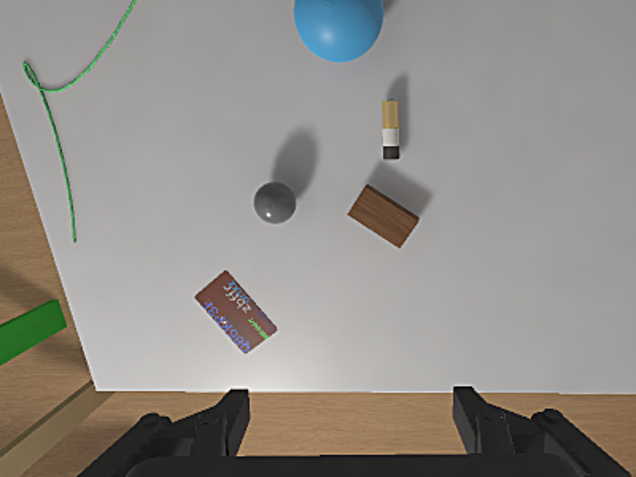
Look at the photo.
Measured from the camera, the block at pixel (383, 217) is 15 in away.
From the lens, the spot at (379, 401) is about 62 in away.
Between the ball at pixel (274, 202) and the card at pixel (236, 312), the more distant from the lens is the card.
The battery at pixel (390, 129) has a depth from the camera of 14 in.
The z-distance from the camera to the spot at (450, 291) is 16 in.
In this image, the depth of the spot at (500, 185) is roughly 15 in.
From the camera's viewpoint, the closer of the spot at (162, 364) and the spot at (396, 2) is the spot at (396, 2).
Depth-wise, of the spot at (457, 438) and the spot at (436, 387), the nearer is the spot at (436, 387).
